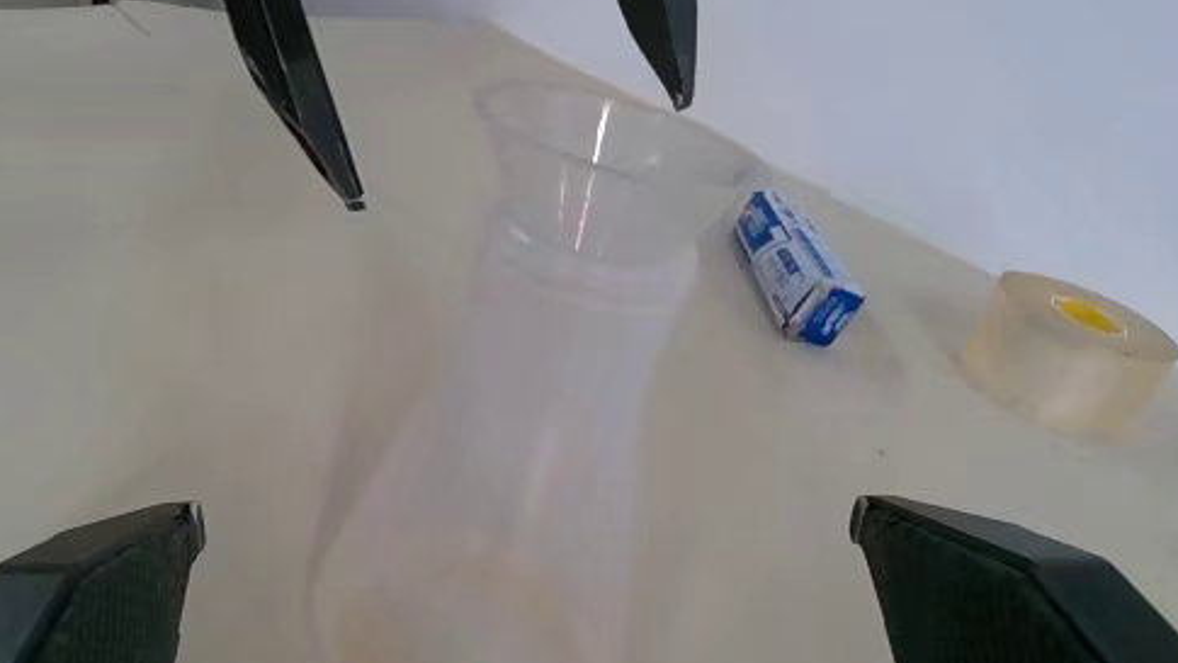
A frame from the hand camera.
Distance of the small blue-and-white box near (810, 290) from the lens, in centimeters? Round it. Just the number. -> 48
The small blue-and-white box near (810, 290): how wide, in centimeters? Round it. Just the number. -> 4
